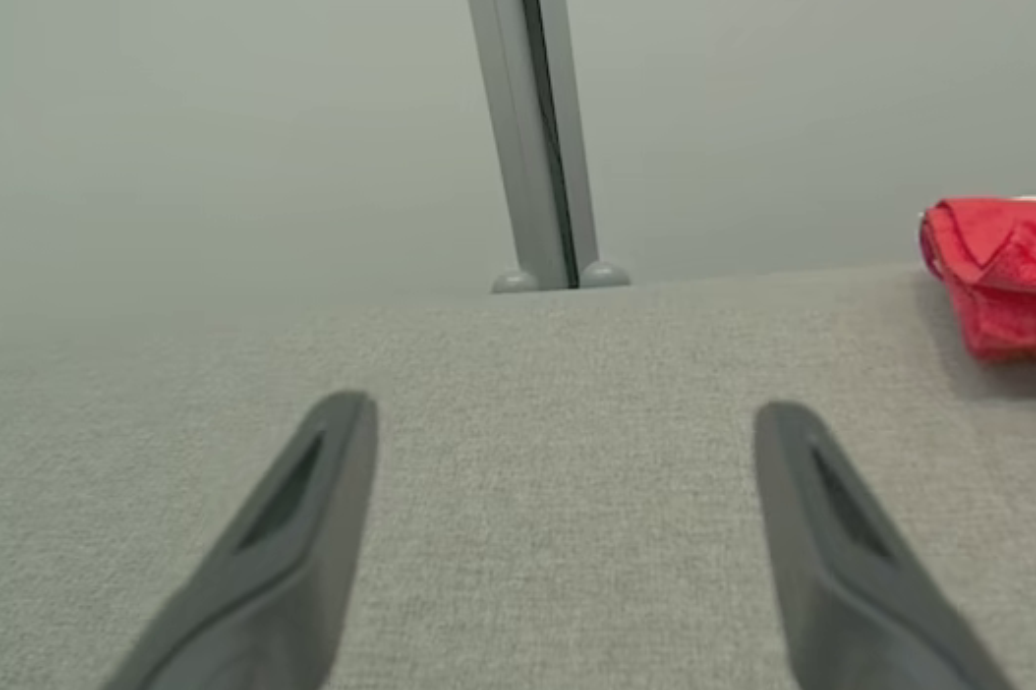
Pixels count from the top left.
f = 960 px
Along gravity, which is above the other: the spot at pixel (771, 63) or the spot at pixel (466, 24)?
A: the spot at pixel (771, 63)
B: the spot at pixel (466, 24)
B
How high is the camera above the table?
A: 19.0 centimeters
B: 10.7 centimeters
A
